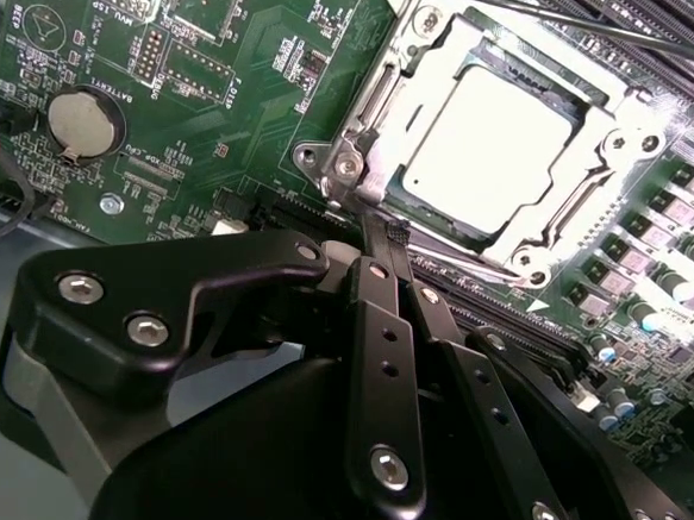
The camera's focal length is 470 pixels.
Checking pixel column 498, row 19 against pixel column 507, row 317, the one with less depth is pixel column 498, row 19.
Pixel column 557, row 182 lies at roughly 151 millimetres from the camera.
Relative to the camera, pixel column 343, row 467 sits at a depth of 61 millimetres.
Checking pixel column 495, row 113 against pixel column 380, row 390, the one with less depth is pixel column 380, row 390.
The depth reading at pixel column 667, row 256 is 171 millimetres.
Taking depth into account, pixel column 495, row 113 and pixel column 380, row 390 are 98 millimetres apart.
